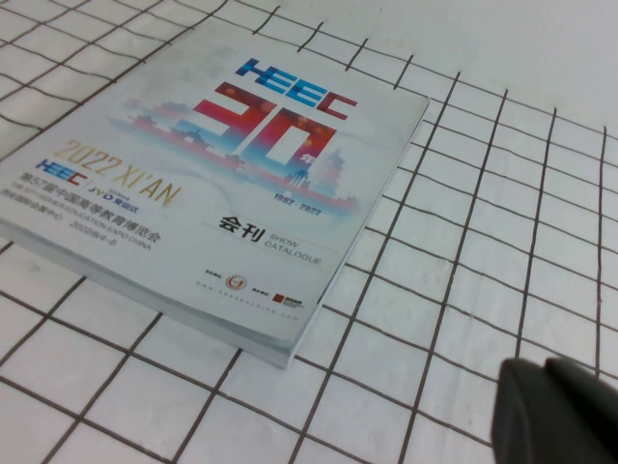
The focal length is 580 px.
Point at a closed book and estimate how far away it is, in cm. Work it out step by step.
Location: (222, 164)
Edge pixels: (83, 106), (358, 236)
Apparent size = √((358 − 83)² + (236 − 106)²) = 304 px
Actual size ≈ 20.7 cm
Distance from the camera = focal length × actual size ÷ apparent size = 580 × 20.7 ÷ 304 = 39.5 cm
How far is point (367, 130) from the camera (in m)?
0.455
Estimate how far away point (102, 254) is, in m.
0.320
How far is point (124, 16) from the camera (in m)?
0.502
